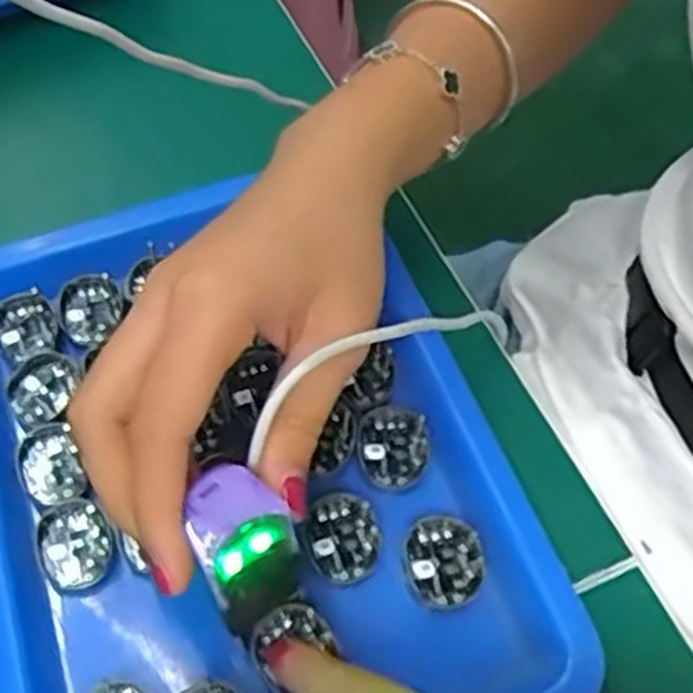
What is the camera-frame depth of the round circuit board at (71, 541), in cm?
29.1
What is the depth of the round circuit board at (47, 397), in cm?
32.1
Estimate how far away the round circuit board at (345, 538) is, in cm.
29.1
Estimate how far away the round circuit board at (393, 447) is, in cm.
30.7
